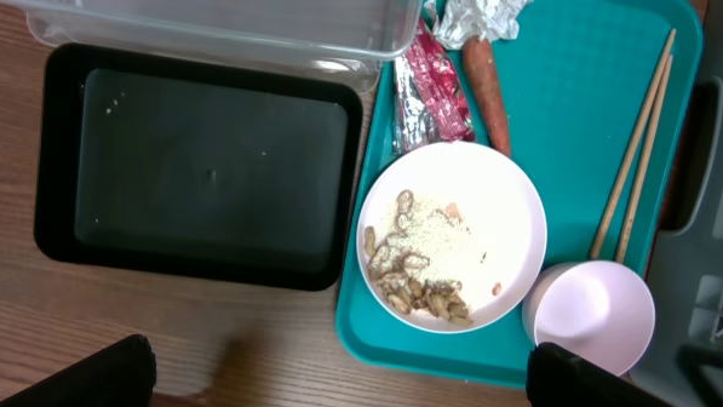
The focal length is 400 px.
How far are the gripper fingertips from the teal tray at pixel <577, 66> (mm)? About 420mm.
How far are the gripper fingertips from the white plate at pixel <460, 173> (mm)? About 320mm.
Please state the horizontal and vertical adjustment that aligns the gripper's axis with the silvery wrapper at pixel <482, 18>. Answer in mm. 125mm right, 79mm up.
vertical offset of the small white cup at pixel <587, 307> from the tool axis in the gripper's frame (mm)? 189mm down.
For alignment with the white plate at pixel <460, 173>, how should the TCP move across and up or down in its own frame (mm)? 115mm right, 57mm down.
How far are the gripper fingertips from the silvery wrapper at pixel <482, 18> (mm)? About 354mm.
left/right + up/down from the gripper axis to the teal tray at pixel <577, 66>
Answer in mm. 234mm right, 38mm up.
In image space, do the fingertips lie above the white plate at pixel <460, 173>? No.
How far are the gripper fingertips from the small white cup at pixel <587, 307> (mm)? About 408mm.
